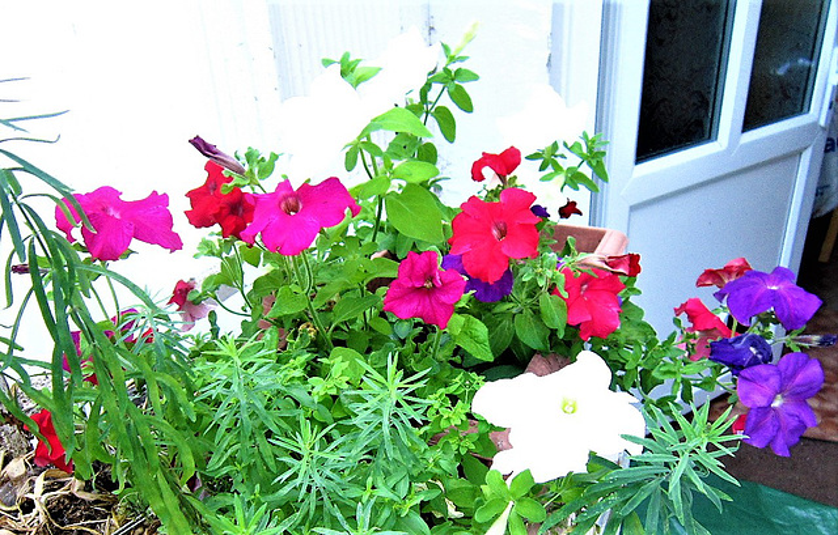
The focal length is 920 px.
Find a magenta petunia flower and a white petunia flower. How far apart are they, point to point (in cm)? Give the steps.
Magenta petunia flower: at (121, 223), depth ≈ 54.3 cm
White petunia flower: at (561, 419), depth ≈ 51.6 cm
Difference in the image plane ≈ 28.0 cm
Depth difference = 54.3 − 51.6 = 2.7 cm
Distance = √(difference in the image plane² + depth difference²) = √(28.0² + 2.7²) = 28.1 cm
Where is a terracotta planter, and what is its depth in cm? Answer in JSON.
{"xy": [592, 240], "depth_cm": 84.4}
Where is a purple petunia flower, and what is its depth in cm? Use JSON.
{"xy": [779, 400], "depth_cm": 64.5}
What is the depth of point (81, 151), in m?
0.795
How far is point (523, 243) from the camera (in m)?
0.610
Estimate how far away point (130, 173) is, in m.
0.842
